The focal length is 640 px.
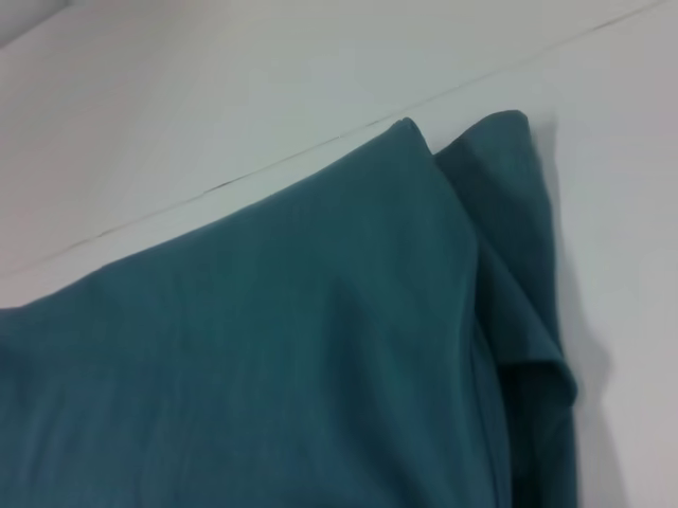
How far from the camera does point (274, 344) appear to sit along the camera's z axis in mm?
307

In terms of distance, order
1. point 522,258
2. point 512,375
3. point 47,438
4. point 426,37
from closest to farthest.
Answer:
point 512,375 < point 522,258 < point 47,438 < point 426,37

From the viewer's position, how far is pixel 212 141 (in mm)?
488

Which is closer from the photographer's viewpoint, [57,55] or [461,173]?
[461,173]

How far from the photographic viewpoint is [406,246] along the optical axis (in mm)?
291

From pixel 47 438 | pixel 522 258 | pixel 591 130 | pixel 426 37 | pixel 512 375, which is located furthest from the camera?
pixel 426 37

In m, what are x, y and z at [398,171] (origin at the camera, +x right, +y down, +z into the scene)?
(0.027, -0.043, 0.319)

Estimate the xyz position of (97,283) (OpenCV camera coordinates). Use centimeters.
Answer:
(-16.0, 1.7, 41.9)

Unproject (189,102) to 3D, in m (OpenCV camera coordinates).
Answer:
(-0.134, -0.133, 0.554)

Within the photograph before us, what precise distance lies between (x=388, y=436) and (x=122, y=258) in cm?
25.4

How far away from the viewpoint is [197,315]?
0.354 m

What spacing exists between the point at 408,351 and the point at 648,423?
8.8cm

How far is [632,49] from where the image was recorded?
31.7 centimetres

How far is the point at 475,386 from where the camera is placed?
231 mm

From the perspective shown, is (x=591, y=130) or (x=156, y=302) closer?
(x=591, y=130)

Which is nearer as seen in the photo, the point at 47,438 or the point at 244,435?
the point at 244,435

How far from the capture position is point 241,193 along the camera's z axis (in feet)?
1.386

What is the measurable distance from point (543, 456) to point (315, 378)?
0.344 ft

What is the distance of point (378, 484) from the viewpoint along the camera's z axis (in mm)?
232

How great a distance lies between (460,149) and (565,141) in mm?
48

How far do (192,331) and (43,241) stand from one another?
25.1 cm

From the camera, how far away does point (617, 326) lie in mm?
234

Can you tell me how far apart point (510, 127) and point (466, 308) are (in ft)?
0.333
